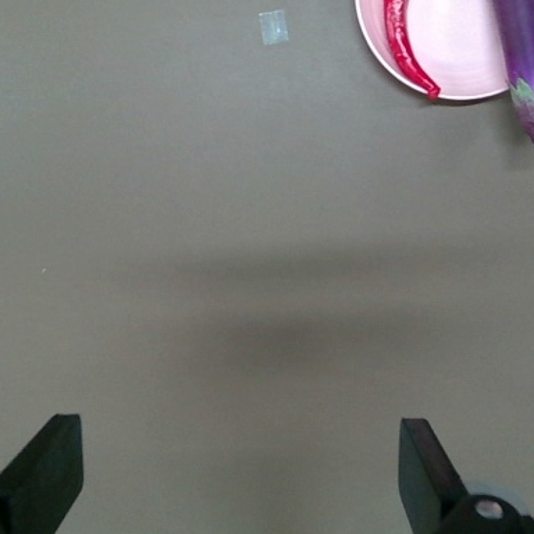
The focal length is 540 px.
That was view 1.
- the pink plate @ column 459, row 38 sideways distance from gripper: 7.1in to the right
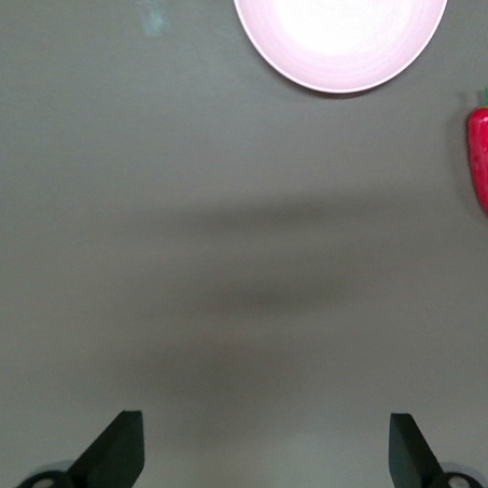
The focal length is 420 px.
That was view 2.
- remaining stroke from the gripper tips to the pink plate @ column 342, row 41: 10.1in
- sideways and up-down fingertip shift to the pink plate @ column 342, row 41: 2.2in to the right / 10.0in up
